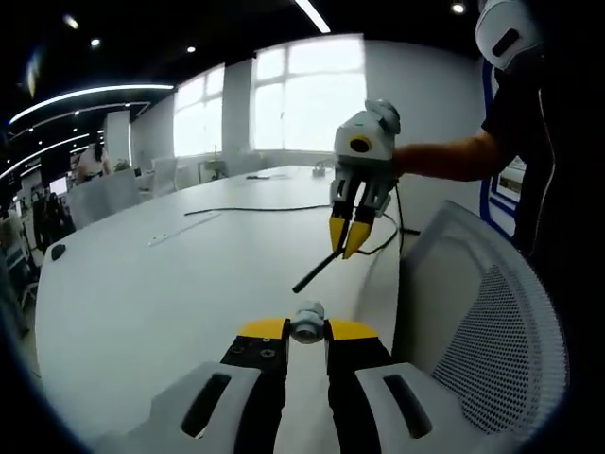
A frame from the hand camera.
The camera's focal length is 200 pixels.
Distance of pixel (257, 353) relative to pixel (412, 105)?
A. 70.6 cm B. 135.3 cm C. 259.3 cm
C.
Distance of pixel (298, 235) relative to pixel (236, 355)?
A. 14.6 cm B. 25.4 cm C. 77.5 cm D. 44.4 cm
D.
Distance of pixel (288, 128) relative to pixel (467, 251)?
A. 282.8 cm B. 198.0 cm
A.
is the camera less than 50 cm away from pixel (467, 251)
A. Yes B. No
A.
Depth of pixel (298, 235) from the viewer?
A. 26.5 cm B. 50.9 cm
B.
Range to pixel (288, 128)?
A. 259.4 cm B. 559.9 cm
A.
